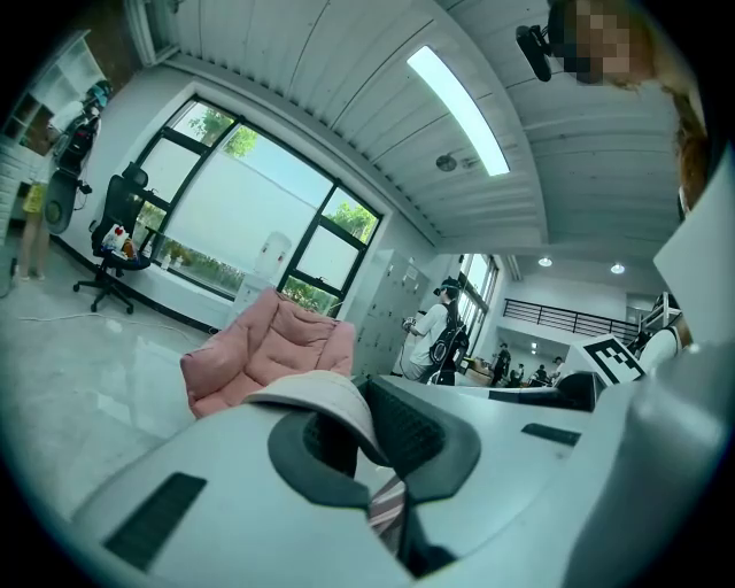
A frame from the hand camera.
**I'd like to know the distance between the point at x=209, y=258 and the point at x=515, y=188. (in meters) Digits only.**
3.76

**What's the camera-distance offset of the point at x=516, y=320 beyond the point at x=438, y=141 in meters? Digits only.**
4.01

**Tell me if the point at x=365, y=188 is farther away than the point at x=209, y=258. Write 1 for yes and 0 for no.**
1

